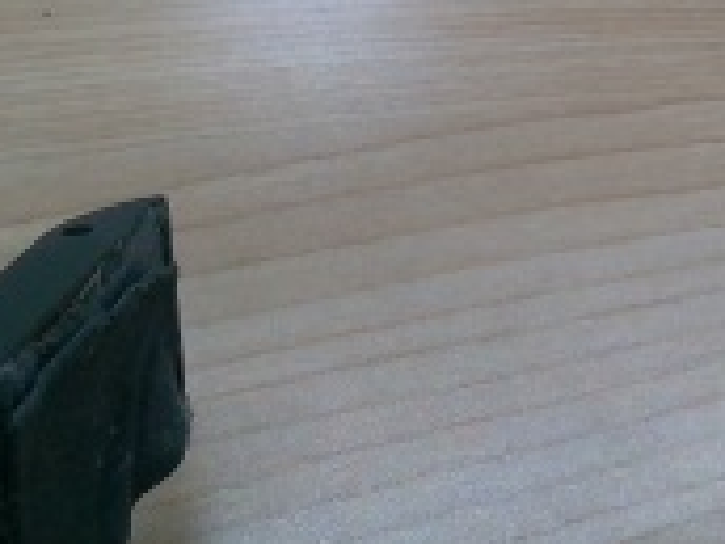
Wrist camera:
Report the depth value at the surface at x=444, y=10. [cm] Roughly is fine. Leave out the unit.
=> 17
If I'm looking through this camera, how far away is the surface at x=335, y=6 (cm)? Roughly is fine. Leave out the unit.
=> 16
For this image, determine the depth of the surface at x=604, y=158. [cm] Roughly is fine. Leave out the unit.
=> 15
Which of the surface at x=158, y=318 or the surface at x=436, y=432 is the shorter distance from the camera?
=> surface at x=158, y=318
